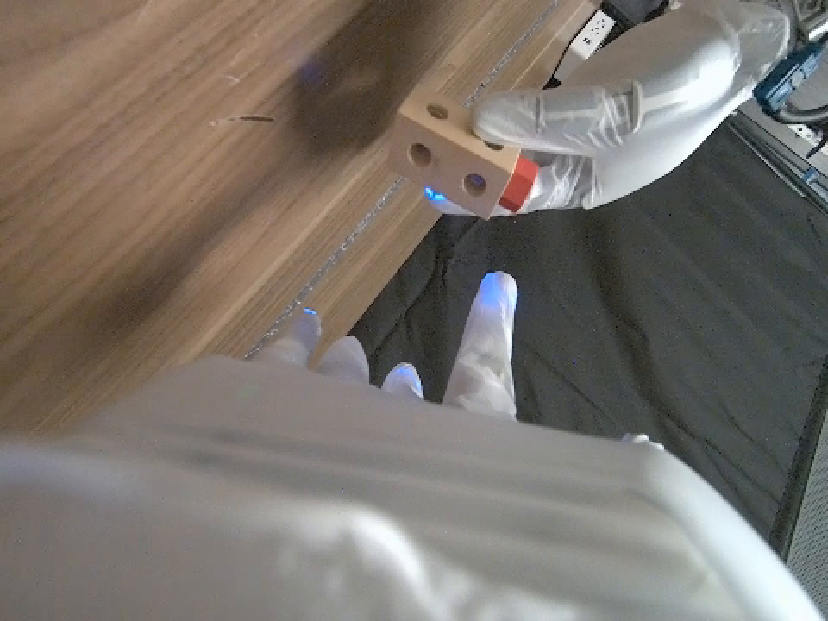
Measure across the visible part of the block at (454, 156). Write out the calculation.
Physical size ≈ 7.4 cm
Edge pixels: (397, 112), (521, 208)
Apparent size = sqrt((521 - 397)^2 + (208 - 112)^2) = 157 px
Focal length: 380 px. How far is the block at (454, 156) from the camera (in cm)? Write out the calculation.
Distance = focal length * physical size / apparent size = 380 * 7.4 / 157 = 17.9 cm
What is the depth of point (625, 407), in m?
0.68
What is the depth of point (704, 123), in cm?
19.7
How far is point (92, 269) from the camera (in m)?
0.16
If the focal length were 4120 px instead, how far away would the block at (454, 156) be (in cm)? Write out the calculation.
Distance = focal length * physical size / apparent size = 4120 * 7.4 / 157 = 194.2 cm
